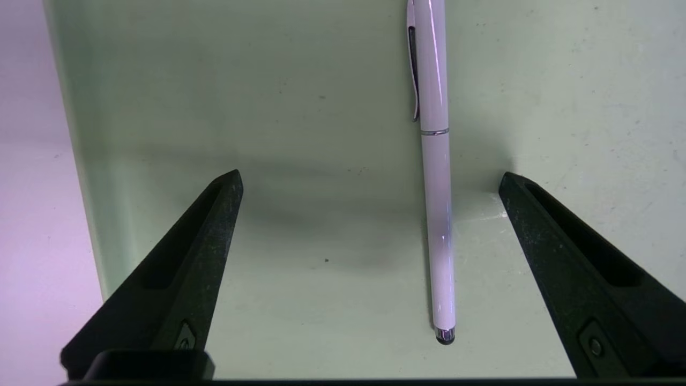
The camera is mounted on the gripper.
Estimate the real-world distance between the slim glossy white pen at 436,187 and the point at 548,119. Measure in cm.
4.4 cm
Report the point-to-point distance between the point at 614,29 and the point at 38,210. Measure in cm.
22.1 cm
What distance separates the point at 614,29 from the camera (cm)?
10.7 cm
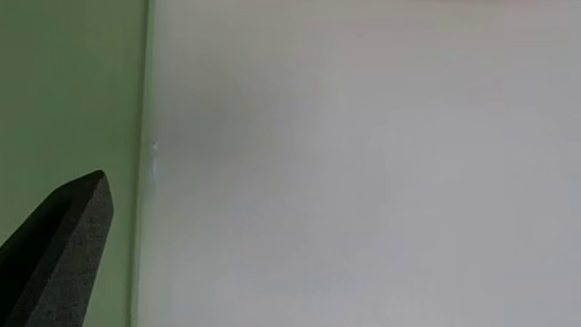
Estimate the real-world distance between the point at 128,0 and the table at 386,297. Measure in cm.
20.4 cm
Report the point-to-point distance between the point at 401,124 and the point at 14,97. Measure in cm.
19.9 cm
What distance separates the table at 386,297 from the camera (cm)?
34.9 cm
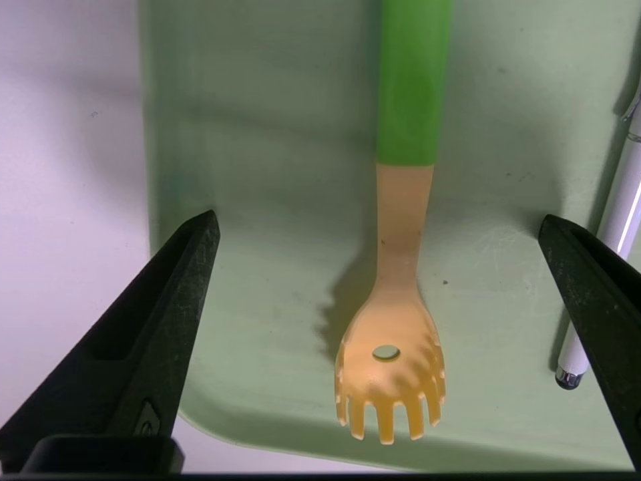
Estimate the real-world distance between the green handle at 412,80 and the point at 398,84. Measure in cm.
0.3 cm
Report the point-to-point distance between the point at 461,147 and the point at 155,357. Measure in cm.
8.8 cm
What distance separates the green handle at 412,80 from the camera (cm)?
9.3 cm
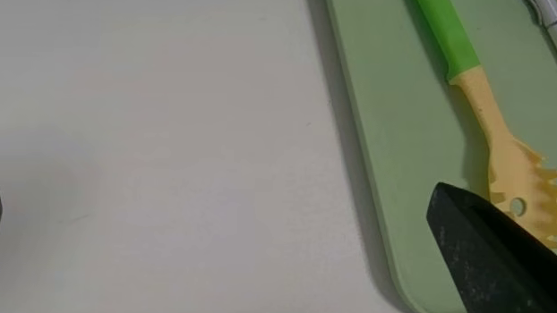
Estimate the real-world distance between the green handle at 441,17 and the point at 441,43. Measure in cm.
1.3 cm
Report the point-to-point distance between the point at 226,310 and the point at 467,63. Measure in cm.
17.6 cm
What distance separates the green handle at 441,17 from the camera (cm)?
32.5 cm
